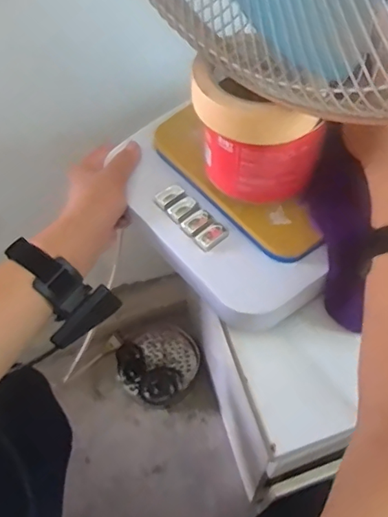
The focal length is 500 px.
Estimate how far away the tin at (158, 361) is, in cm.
90.2
